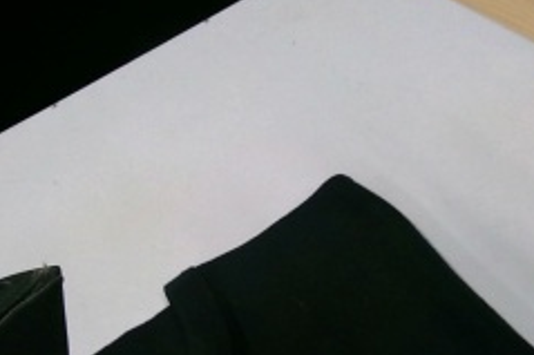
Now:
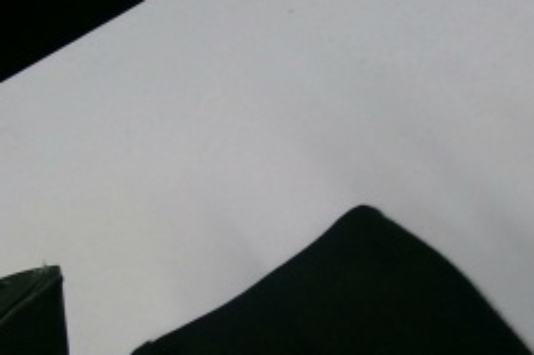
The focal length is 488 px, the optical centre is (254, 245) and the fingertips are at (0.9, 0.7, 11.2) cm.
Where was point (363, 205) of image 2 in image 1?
[340, 174]
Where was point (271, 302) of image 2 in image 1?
[278, 240]
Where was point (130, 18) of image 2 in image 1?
[170, 48]
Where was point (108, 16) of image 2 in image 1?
[150, 46]
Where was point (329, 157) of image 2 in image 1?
[318, 145]
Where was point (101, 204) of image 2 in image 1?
[152, 182]
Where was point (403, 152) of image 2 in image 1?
[371, 142]
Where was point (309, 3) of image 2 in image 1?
[307, 37]
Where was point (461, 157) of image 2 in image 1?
[412, 145]
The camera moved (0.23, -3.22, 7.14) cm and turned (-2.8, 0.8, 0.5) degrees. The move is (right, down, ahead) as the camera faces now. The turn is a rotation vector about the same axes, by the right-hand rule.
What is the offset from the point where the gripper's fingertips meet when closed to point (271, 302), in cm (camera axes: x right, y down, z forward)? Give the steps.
In image 1: (278, 240)
Lens distortion: small
Without the rotation = (278, 240) rotated by (2.8, -0.8, -0.5) degrees = (271, 216)
Disparity in y = 216 - 302 = -86 px
Pixels from centre = 216 - 245 = -29 px
Depth = (focal length * move down - pixels from centre * move ahead) / disparity = (488 * (-3.22) - (-29) * 7.14) / (-86) = (-1571.36 - (-207.06)) / (-86) = -1364.3 / (-86) = 15.9 cm
Right of the camera = (x - centre x) * depth / focal length = (271 - 254) * 15.9 / 488 = 0.6 cm
Down from the camera = (y - centre y) * depth / focal length = (302 - 245) * 15.9 / 488 = 1.9 cm
From the fingertips = (right, down, depth) - fingertips = (0.6, 1.9, 15.9) - (0.9, 0.7, 11.2) = (-0.3, 1.2, 4.7) cm
Between the fingers? no
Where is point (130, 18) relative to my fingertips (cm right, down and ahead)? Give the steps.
In image 1: (170, 48)
Lens distortion: small
Without the rotation = (170, 48) rotated by (2.8, -0.8, -0.5) degrees = (159, 20)
Disparity in x = 159 - 130 = 29 px
Pixels from centre = 159 - 254 = -95 px
Depth = (focal length * move right - pixels from centre * move ahead) / disparity = (488 * 0.23 - (-95) * 7.14) / 29 = (112.24 - (-678.3)) / 29 = 790.54 / 29 = 27.3 cm
Right of the camera = (x - centre x) * depth / focal length = (130 - 254) * 27.3 / 488 = -6.9 cm
Down from the camera = (y - centre y) * depth / focal length = (18 - 245) * 27.3 / 488 = -12.7 cm
From the fingertips = (right, down, depth) - fingertips = (-6.9, -12.7, 27.3) - (0.9, 0.7, 11.2) = (-7.8, -13.4, 16.1) cm
Between the fingers? no
